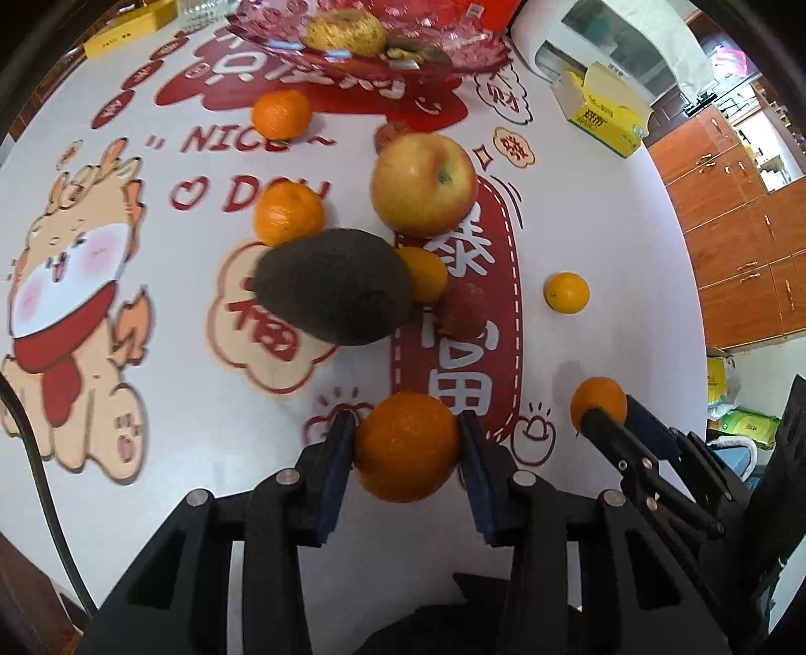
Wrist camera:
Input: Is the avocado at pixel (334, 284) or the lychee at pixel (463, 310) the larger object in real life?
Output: The avocado.
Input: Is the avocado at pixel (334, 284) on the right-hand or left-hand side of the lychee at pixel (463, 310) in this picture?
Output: Left.
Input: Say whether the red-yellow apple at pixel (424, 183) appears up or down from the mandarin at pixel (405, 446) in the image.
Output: Up.
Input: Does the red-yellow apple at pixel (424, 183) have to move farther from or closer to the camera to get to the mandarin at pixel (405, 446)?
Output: Closer.
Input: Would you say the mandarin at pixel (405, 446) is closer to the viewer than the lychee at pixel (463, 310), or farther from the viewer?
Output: Closer.
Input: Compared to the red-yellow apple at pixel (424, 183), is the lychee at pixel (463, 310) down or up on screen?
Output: Down.
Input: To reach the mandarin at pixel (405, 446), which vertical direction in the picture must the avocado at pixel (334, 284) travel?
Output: Down.
